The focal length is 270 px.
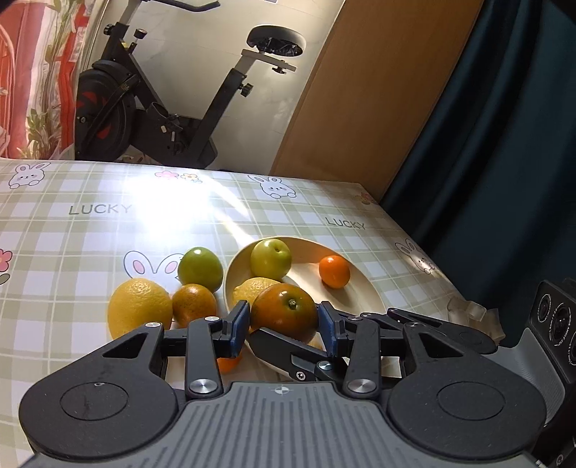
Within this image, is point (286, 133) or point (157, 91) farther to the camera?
point (157, 91)

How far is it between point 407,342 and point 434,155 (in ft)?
2.143

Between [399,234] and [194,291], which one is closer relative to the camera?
[194,291]

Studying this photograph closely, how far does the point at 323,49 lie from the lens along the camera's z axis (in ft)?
1.603

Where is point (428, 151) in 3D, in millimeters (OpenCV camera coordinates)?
(366, -232, 579)

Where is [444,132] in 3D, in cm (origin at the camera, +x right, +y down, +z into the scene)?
(40.2, -27.4, 53.9)

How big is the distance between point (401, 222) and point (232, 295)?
0.575 metres

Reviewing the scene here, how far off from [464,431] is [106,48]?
1292 mm

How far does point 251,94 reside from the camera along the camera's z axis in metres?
1.174

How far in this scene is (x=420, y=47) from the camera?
1.455 feet

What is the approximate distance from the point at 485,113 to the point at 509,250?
308 millimetres

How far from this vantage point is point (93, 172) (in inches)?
13.32

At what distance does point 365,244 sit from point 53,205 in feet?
1.611

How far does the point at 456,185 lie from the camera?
1.708ft

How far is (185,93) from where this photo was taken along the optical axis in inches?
43.44

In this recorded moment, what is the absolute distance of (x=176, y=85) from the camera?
107.4 cm

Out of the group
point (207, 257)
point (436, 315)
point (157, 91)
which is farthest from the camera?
point (157, 91)

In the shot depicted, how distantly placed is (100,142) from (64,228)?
0.964 m

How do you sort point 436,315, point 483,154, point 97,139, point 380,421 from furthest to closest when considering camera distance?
1. point 97,139
2. point 483,154
3. point 436,315
4. point 380,421

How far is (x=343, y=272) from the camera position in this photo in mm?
320

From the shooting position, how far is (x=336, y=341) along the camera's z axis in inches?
4.04

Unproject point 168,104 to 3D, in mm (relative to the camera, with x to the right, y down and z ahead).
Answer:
(-564, -686, 1123)

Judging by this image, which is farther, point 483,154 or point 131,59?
point 131,59
